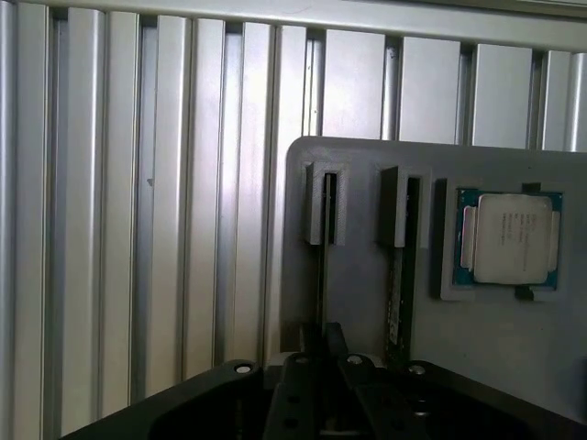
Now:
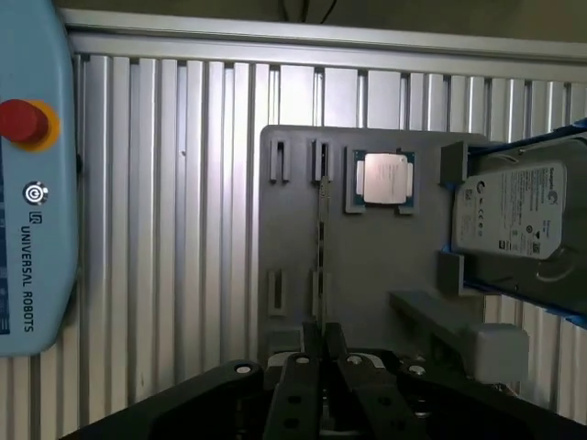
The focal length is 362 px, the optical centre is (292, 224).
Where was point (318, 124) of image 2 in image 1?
[388, 135]
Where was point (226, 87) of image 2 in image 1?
[227, 64]
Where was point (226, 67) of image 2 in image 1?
[228, 29]
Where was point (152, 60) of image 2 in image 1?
[93, 13]
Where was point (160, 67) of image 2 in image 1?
[109, 25]
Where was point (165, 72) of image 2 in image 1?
[117, 34]
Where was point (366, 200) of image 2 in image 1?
[478, 278]
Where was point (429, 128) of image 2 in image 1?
[575, 148]
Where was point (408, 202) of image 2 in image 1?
[550, 281]
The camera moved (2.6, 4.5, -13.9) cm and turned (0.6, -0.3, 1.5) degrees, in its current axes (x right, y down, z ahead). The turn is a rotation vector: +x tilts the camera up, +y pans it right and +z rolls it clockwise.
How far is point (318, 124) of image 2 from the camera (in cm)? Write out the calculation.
In image 1: (388, 135)
Lens distortion: small
Corrected for the turn = (388, 135) rotated by (-0.6, 0.3, -1.5) degrees = (387, 136)
Shift in x = 387 − 318 = 69 px
Pixels from centre = 387 − 292 = 95 px
Depth = (focal length × move right − pixels from centre × move ahead) ÷ shift = (362 × 2.6 − 95 × (-13.9)) ÷ 69 = (941.2 − (-1320.5)) ÷ 69 = 2261.7 ÷ 69 = 32.8 cm
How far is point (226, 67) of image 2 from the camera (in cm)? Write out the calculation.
In image 1: (228, 29)
Lens distortion: small
Corrected for the turn = (228, 29) rotated by (-0.6, 0.3, -1.5) degrees = (225, 36)
Shift in y = 36 − 67 = -31 px
Pixels from centre = 36 − 224 = -188 px
Depth = (focal length × move down − pixels from centre × move ahead) ÷ shift = (362 × 4.5 − (-188) × (-13.9)) ÷ (-31) = (1629 − 2613.2) ÷ (-31) = -984.2 ÷ (-31) = 31.7 cm
